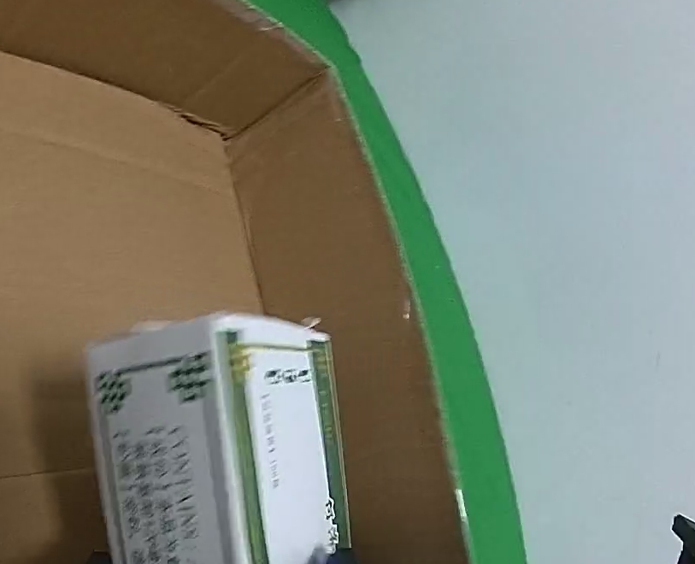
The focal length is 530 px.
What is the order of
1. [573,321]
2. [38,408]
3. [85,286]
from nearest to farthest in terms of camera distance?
[38,408]
[85,286]
[573,321]

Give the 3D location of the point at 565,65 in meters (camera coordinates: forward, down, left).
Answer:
(0.603, -0.292, -0.289)

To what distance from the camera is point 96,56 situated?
0.190 meters

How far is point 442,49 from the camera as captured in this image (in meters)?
0.695

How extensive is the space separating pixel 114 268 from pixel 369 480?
13.1 centimetres

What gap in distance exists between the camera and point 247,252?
0.259 m

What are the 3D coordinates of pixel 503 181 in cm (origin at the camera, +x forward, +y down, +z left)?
(63.0, -13.1, -19.5)

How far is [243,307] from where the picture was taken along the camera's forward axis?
237mm

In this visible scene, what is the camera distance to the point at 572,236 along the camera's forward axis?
22.82 inches

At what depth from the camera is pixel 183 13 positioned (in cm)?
19.0

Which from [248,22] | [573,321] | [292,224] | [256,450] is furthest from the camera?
[573,321]

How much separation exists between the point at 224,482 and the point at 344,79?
61.0cm

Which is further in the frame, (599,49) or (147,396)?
(599,49)

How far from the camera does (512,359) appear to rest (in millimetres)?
594

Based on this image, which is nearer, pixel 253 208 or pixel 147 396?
pixel 147 396

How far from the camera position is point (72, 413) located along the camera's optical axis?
0.146 m

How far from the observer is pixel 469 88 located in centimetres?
66.8

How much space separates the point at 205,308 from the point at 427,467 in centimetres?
11.2

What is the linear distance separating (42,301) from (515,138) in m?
0.600

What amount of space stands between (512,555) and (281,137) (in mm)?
480

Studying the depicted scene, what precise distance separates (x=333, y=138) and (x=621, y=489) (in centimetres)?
49.2

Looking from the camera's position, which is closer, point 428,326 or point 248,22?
point 248,22

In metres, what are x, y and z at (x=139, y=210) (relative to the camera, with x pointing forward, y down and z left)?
(0.209, -0.033, 0.084)
